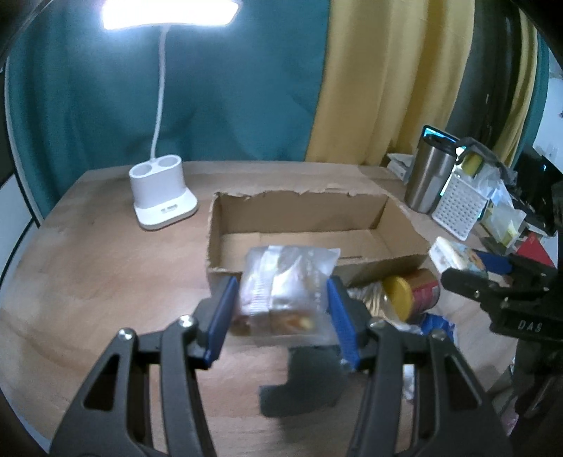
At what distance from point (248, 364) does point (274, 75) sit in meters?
0.472

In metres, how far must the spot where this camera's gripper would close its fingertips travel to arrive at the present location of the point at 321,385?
0.095

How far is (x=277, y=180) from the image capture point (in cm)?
43.9

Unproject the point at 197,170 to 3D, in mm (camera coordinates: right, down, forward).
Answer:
(-179, -127, 440)

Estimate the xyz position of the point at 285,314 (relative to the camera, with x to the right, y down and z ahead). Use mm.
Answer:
(3, 45, 105)

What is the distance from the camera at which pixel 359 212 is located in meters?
0.311

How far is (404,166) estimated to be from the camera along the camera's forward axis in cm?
50.2

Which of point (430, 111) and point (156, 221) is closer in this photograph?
point (156, 221)

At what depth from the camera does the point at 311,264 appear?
4.90 inches

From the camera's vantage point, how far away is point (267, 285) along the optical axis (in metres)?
0.115

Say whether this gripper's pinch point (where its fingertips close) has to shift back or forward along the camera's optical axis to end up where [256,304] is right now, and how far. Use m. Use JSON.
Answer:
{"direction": "back", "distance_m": 0.023}

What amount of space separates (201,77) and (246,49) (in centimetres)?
10.4

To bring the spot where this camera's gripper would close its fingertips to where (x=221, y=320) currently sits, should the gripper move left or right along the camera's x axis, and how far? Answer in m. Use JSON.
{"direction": "left", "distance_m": 0.025}

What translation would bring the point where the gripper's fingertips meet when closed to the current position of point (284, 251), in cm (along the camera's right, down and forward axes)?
(0.3, -2.0, 0.2)

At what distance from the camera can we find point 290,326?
4.21 inches

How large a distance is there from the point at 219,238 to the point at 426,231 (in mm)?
378

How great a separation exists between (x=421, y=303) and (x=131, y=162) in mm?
626

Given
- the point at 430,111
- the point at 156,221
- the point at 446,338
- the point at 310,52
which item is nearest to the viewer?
the point at 446,338

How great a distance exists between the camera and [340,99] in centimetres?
40.1

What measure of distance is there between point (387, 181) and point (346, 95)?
0.241m

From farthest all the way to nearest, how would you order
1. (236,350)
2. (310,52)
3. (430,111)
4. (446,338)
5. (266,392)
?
(430,111), (310,52), (236,350), (266,392), (446,338)

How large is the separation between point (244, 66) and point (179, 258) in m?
0.366

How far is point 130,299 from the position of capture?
7.87 inches

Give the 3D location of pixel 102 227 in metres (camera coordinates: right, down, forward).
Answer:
(-0.296, -0.001, 0.272)

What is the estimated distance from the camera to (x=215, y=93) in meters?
0.360

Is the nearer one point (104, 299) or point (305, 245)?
point (104, 299)

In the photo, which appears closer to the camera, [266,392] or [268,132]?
[266,392]
